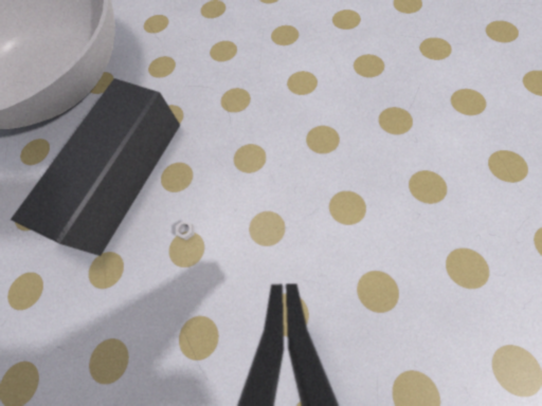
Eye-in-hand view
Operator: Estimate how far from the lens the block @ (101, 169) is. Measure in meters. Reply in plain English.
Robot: Looks like 0.159 metres.
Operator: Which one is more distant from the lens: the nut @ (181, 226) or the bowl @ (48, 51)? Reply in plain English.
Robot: The more distant is the bowl.
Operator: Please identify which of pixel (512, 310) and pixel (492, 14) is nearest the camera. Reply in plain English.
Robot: Pixel (512, 310).
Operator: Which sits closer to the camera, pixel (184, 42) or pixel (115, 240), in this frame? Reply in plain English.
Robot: Pixel (115, 240) is in front.
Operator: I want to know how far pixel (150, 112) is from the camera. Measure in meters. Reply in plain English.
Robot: Roughly 0.176 metres from the viewpoint.
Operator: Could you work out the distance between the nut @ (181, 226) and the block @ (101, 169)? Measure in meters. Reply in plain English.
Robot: Roughly 0.053 metres.
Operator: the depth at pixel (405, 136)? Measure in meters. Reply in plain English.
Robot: About 0.190 metres from the camera.
